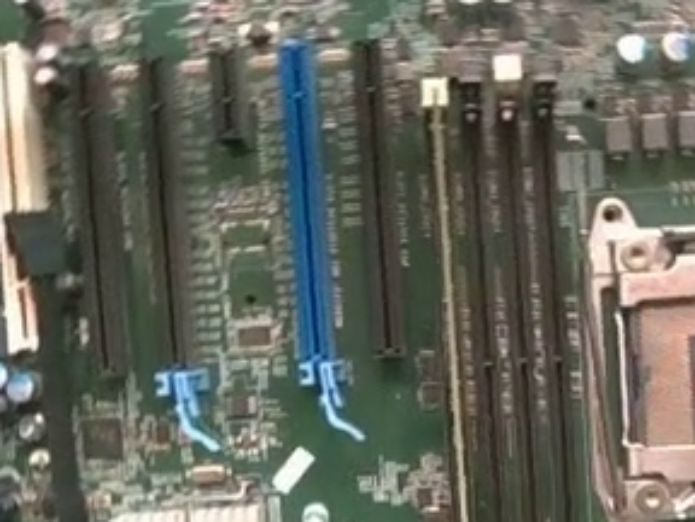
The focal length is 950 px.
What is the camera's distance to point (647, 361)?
26.7 cm

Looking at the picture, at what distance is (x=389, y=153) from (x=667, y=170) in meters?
0.08

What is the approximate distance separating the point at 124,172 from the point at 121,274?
0.098ft

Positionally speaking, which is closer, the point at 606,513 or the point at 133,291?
the point at 606,513

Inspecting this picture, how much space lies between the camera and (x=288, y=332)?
0.28m

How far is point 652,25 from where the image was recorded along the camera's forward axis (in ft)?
0.92

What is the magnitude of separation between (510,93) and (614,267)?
5.7 cm

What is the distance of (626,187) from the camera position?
0.28 metres

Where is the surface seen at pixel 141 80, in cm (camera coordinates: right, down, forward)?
(-5.8, -5.0, 28.6)

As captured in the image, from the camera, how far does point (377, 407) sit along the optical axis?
0.911 feet

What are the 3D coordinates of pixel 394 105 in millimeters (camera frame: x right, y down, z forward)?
(14, -45, 285)

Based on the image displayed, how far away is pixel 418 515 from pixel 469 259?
0.08m

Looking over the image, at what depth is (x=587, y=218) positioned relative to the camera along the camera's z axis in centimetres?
27.6

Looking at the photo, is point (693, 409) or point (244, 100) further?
point (244, 100)

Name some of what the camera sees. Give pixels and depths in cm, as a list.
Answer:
- motherboard (276, 283): 28.5 cm

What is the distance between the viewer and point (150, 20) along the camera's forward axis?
0.970ft

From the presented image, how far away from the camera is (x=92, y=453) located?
0.29 meters
